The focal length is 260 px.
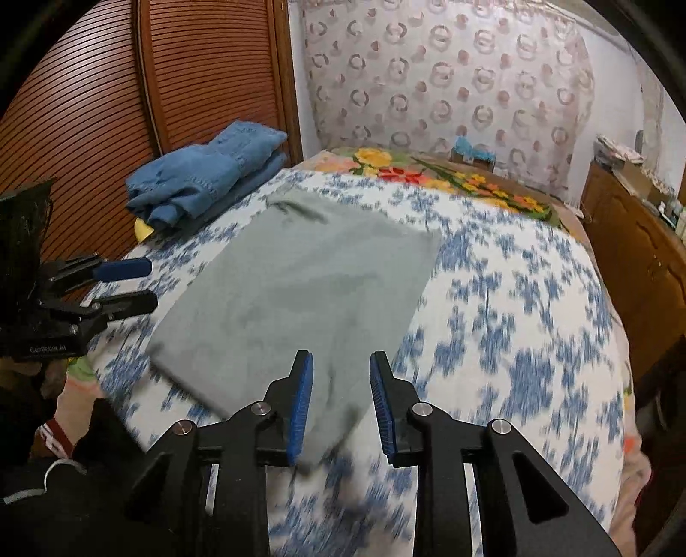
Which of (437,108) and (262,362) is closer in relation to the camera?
(262,362)

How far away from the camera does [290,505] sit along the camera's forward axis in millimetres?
123

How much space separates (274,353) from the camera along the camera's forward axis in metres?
0.20

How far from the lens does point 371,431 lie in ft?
0.52

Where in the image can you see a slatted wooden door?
(129,86)

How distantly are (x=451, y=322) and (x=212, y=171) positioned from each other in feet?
1.17

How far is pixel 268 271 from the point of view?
0.27 metres

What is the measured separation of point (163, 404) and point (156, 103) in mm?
903

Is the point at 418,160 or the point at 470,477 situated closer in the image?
the point at 470,477

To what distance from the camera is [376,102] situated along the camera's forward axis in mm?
1636

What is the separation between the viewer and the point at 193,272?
282 mm

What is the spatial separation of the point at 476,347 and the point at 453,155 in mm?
1838

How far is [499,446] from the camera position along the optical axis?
56 millimetres

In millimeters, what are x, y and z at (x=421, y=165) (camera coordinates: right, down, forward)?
(402, -633, 1176)

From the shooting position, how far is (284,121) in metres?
1.13

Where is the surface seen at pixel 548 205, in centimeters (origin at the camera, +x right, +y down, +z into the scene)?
(99.9, -42.1, 93.3)

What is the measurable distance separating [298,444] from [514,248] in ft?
1.09

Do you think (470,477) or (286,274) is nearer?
(470,477)
